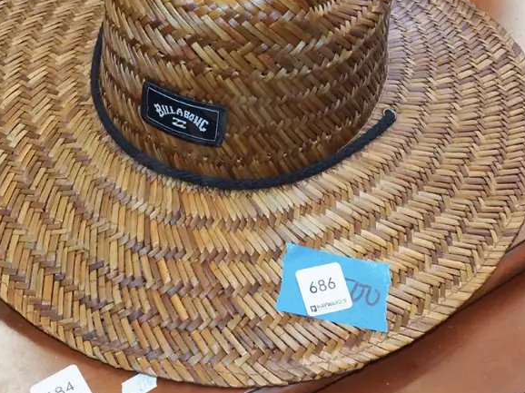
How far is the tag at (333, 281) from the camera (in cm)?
51.8
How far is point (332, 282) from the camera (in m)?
0.517
